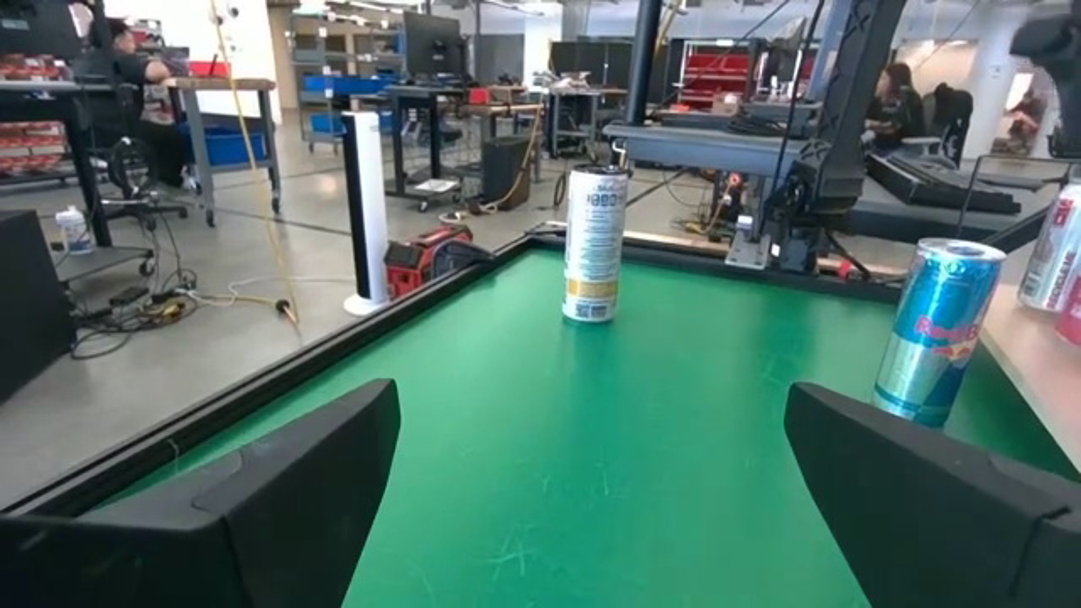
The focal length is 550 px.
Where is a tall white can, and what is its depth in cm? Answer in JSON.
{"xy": [593, 245], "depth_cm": 53.5}
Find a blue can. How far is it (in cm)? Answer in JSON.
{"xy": [938, 330], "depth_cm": 38.7}
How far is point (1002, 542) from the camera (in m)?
0.063
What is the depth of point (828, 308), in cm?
64.2
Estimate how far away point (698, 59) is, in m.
4.832
